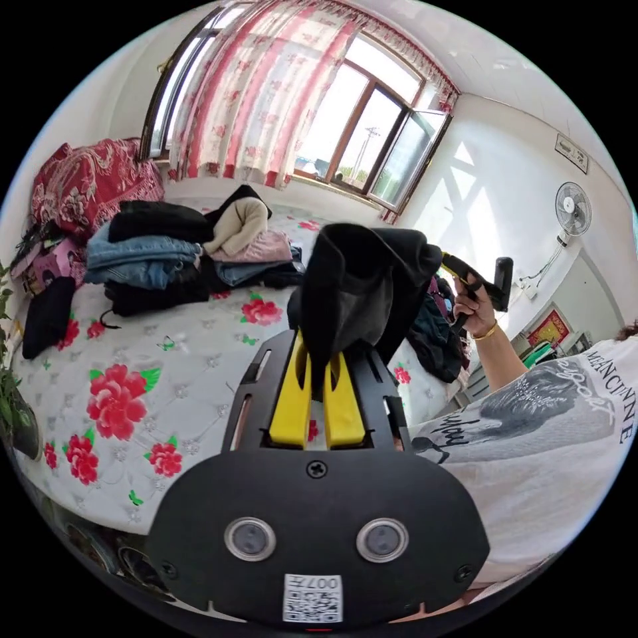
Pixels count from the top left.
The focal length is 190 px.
the surface at (365, 195) depth (from camera): 197 cm
the surface at (456, 220) to the surface at (202, 201) straight line: 240 cm
distance the surface at (365, 195) to the surface at (213, 320): 234 cm
which nearer the surface at (456, 220) vs the surface at (190, 292): The surface at (190, 292)
farther of the surface at (306, 216) and the surface at (234, 214): The surface at (306, 216)
the surface at (213, 320) depth from viewpoint: 51 cm
viewer distance to the surface at (202, 201): 111 cm
